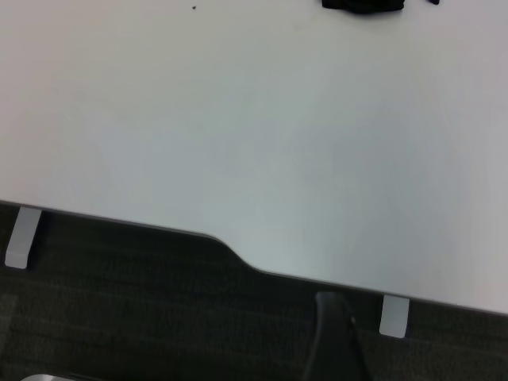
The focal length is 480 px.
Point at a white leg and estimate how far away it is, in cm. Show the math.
Pixel: (389, 323)
Endpoints: (382, 315), (406, 318)
Span in pixels = √((406 − 382)² + (318 − 315)²) = 24 px
True span ≈ 6.6 cm
Depth = focal length × true span / span in pixels = 480 × 6.6 / 24 = 132.0 cm
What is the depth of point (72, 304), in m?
1.43
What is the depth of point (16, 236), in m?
1.49
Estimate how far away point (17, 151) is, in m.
0.50
